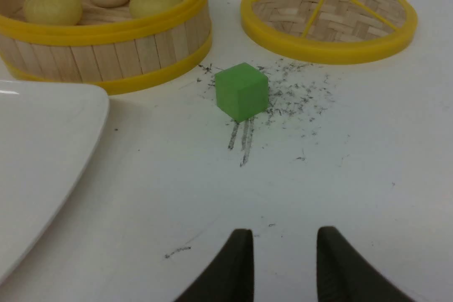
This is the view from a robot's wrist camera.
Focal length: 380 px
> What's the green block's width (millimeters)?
48 mm
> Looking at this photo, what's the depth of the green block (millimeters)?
320 mm
